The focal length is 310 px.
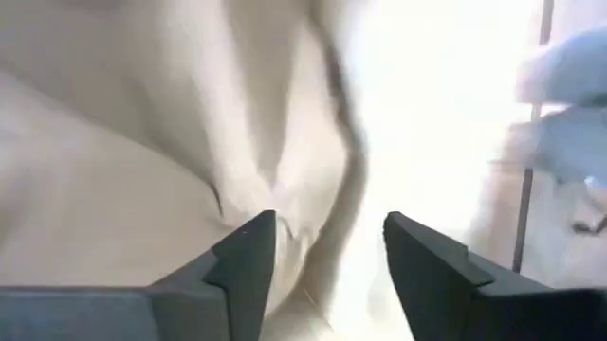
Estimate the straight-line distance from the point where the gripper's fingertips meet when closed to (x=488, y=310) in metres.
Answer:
0.060

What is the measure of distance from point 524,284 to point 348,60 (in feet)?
0.858

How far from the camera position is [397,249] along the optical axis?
93 mm

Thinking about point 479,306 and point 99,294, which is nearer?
point 99,294

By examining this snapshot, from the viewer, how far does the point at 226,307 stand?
0.187 feet

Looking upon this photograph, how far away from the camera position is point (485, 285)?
0.058 meters

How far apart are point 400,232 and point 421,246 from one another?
12 millimetres

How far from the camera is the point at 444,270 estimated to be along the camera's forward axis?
0.068m

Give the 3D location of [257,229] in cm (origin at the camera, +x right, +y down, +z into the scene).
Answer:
(-1.4, 1.6, 8.9)

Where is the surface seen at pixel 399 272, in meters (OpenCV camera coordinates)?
(0.029, 0.030, 0.094)

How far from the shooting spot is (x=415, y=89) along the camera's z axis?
1.043ft

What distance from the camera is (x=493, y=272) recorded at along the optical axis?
6.5 cm

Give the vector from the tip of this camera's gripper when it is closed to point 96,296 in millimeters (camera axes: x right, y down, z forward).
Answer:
(-35, -5, -74)

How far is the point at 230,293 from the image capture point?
0.060m

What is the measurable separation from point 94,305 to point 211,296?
0.067 feet

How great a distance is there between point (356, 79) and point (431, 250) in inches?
9.66

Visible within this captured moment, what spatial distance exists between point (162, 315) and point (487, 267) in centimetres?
6.4

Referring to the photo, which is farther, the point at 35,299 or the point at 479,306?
the point at 479,306

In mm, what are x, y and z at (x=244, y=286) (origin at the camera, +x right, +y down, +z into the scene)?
(-14, 25, 68)

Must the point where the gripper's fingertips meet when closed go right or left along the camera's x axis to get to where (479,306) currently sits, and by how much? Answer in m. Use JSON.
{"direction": "right", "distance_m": 0.022}

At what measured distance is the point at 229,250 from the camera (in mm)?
76

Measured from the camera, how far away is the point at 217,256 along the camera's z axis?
0.237ft
